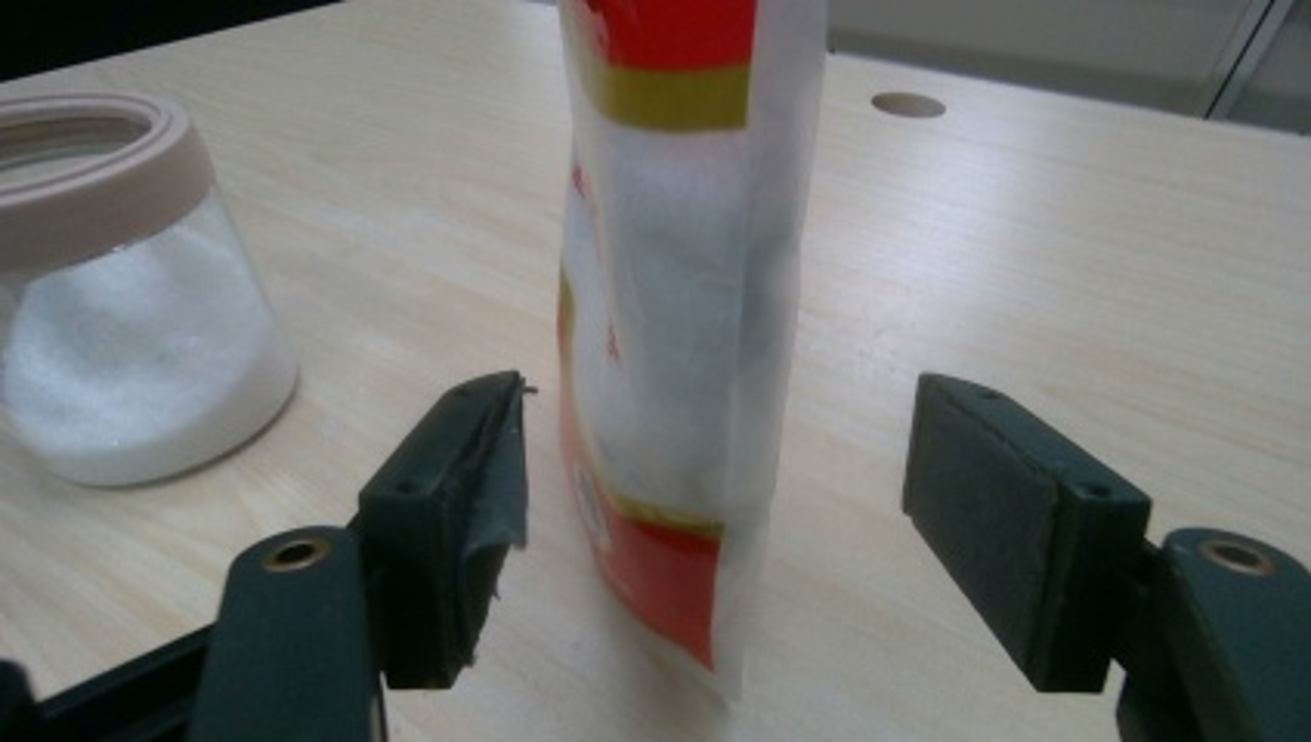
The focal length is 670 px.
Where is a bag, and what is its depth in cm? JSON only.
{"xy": [666, 490], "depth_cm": 11.3}
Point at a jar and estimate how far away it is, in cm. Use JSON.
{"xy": [146, 363], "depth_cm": 18.2}
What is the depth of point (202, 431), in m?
0.202
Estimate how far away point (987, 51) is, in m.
1.192
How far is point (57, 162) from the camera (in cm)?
19.2
